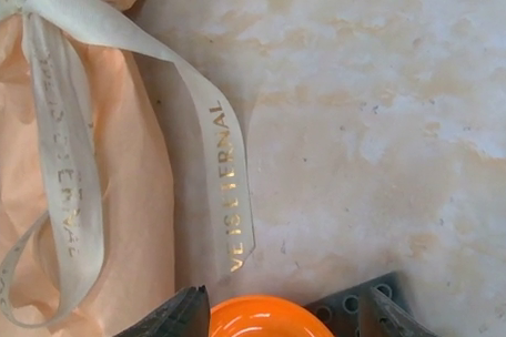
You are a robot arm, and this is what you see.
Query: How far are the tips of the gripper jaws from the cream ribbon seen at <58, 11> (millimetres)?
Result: 176 millimetres.
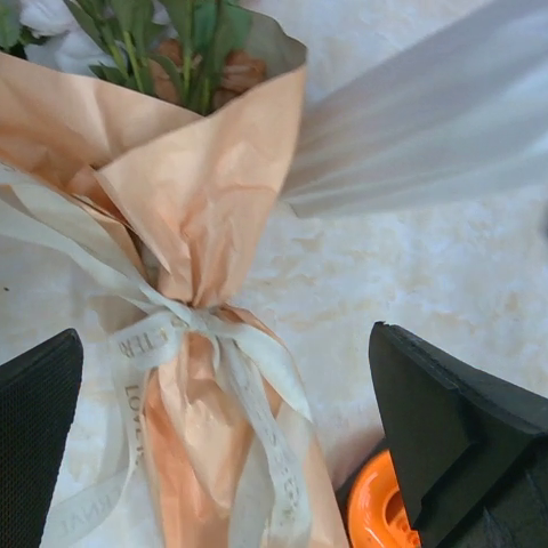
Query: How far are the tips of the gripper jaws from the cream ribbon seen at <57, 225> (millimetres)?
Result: 136 millimetres.
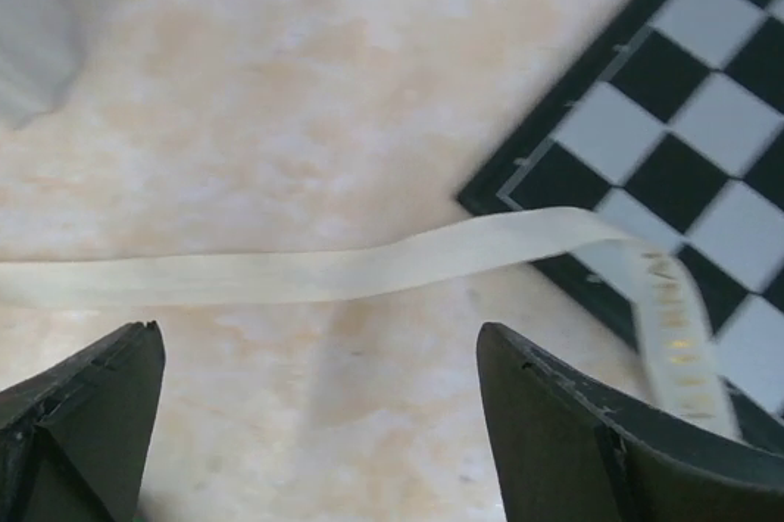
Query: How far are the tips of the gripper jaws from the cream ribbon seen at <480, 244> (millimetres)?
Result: 170 millimetres.
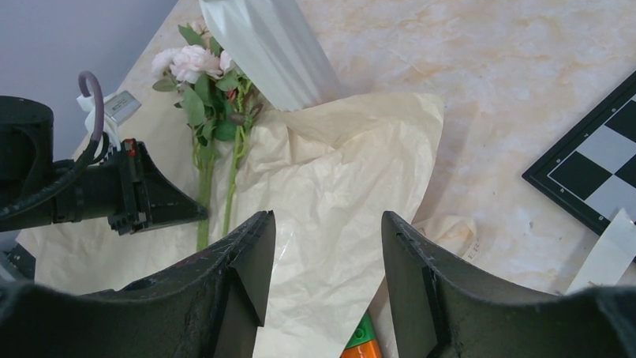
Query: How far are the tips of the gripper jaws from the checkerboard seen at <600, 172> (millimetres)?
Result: 284 millimetres.
